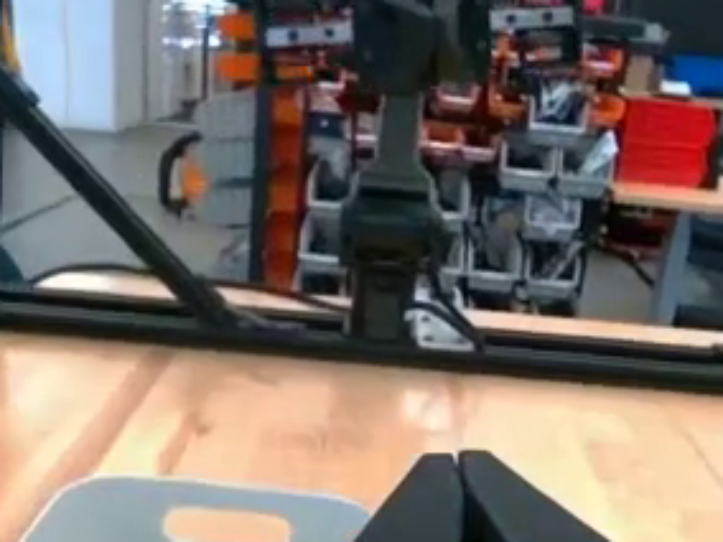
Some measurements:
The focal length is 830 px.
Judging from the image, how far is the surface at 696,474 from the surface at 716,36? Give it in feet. ~11.7 ft
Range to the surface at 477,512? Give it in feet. ~0.3 ft
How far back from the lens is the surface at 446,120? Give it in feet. ~7.6 ft
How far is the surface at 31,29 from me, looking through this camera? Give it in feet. ~16.2 ft
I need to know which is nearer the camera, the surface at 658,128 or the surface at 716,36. the surface at 658,128
